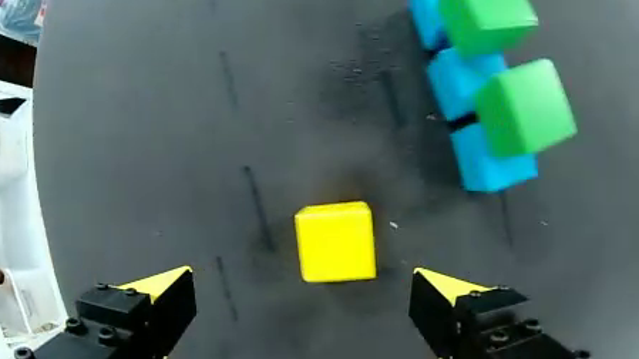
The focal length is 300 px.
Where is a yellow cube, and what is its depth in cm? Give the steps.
Location: (333, 240)
Edges: (297, 246), (375, 239)
Apparent span = √((375 - 297)² + (246 - 239)²) = 78 px
True span ≈ 3.3 cm
Depth = focal length × true span / apparent span = 300 × 3.3 / 78 = 12.7 cm
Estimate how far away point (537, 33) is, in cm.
13.3
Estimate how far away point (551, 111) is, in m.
0.08
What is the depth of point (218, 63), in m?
0.17
